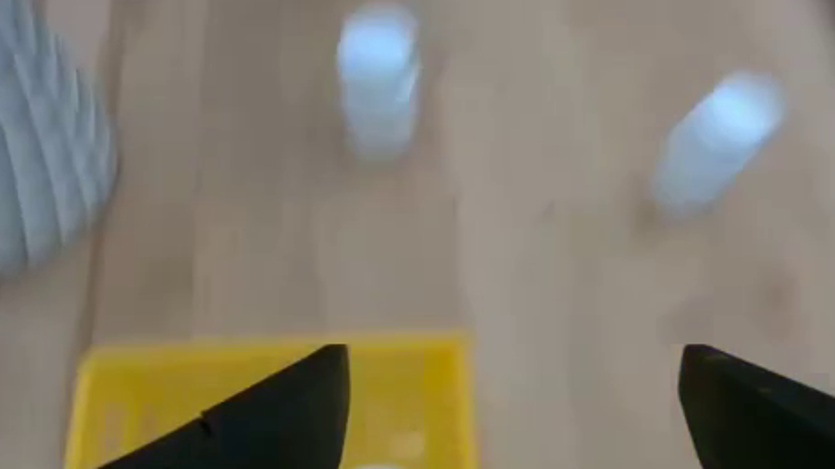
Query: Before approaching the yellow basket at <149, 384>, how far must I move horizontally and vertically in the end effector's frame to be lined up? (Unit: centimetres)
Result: left 15.3cm and down 9.1cm
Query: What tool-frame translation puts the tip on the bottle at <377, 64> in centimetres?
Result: left 4.9cm, up 4.8cm and forward 20.6cm
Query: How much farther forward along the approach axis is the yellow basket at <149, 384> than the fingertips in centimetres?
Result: 13.9cm
